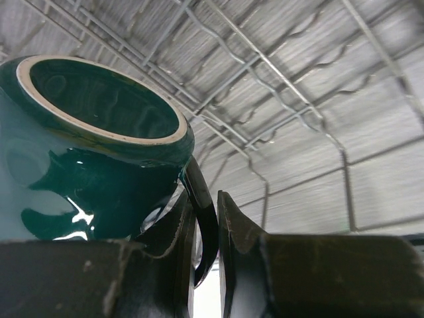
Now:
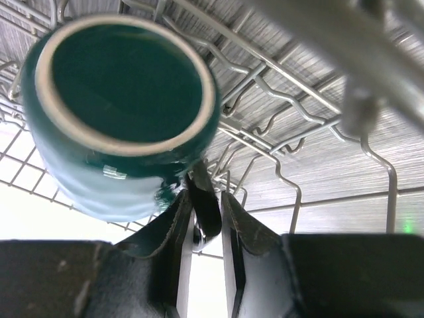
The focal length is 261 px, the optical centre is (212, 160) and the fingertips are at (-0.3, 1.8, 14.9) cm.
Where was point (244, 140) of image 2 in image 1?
[224, 136]
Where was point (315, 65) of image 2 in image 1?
[294, 60]
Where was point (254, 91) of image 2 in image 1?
[242, 83]
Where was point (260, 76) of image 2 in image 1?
[252, 67]
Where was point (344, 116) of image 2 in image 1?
[311, 107]
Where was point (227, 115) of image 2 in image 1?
[215, 107]
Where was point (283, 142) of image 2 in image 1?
[257, 136]
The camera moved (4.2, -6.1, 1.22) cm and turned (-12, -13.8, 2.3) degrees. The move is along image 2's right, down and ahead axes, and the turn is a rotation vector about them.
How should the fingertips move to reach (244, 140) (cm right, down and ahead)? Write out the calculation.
In image 1: (224, 136)
Lens distortion: small
Without the rotation = (224, 136) rotated by (12, 13.8, -2.3) degrees = (289, 75)
Disparity in y = 75 - 140 = -65 px
Pixels from centre = 75 - 160 = -85 px
Depth = (focal length × move down - pixels from centre × move ahead) / disparity = (261 × (-6.1) - (-85) × 1.22) / (-65) = (-1592.1 - (-103.7)) / (-65) = -1488.4 / (-65) = 22.9 cm
Right of the camera = (x - centre x) × depth / focal length = (244 - 212) × 22.9 / 261 = 2.8 cm
Down from the camera = (y - centre y) × depth / focal length = (140 - 160) × 22.9 / 261 = -1.8 cm
From the fingertips = (right, down, depth) - fingertips = (2.8, -1.8, 22.9) - (-0.3, 1.8, 14.9) = (3.1, -3.6, 8.0) cm
Is that point where the fingertips would close? no
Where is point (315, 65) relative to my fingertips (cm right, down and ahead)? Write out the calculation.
In image 1: (294, 60)
Lens distortion: small
Without the rotation = (294, 60) rotated by (12, 13.8, -2.3) degrees = (380, -33)
Disparity in y = -33 - 65 = -98 px
Pixels from centre = -33 - 160 = -193 px
Depth = (focal length × move down - pixels from centre × move ahead) / disparity = (261 × (-6.1) - (-193) × 1.22) / (-98) = (-1592.1 - (-235.46)) / (-98) = -1356.64 / (-98) = 13.8 cm
Right of the camera = (x - centre x) × depth / focal length = (315 - 212) × 13.8 / 261 = 5.4 cm
Down from the camera = (y - centre y) × depth / focal length = (65 - 160) × 13.8 / 261 = -5.0 cm
From the fingertips = (right, down, depth) - fingertips = (5.4, -5.0, 13.8) - (-0.3, 1.8, 14.9) = (5.7, -6.8, -1.1) cm
Is that point where the fingertips would close? no
